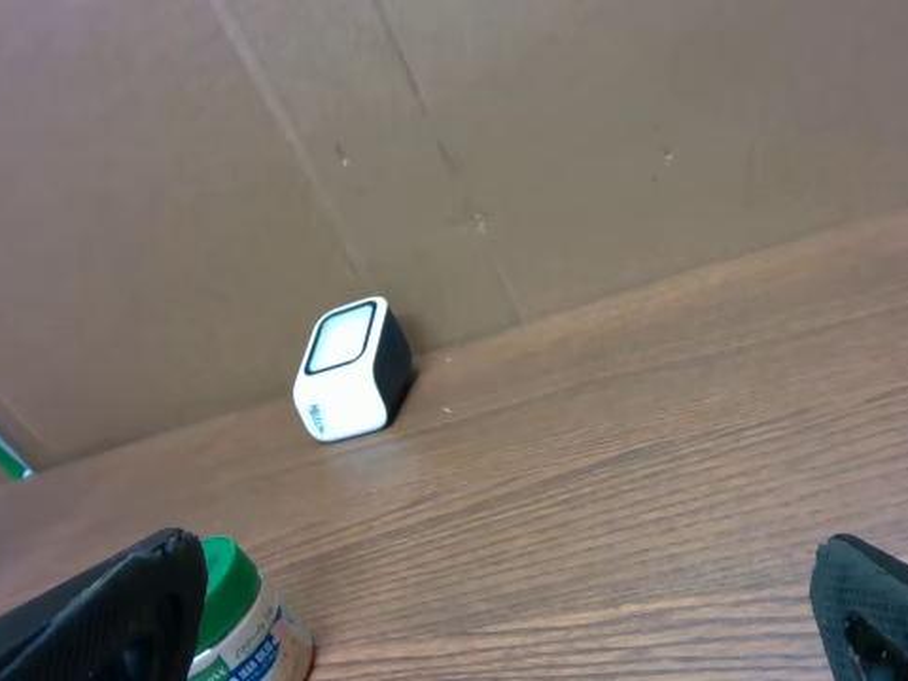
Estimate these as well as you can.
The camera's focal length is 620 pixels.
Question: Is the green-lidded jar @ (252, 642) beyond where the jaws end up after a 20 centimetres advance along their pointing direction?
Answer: No.

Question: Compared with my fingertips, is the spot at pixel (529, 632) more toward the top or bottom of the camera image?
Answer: Bottom.

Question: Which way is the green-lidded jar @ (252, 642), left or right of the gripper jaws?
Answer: Left.

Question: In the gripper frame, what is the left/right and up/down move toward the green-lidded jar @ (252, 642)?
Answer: Left 13.9 centimetres, then down 19.9 centimetres.

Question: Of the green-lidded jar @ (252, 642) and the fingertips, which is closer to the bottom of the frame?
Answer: The green-lidded jar @ (252, 642).

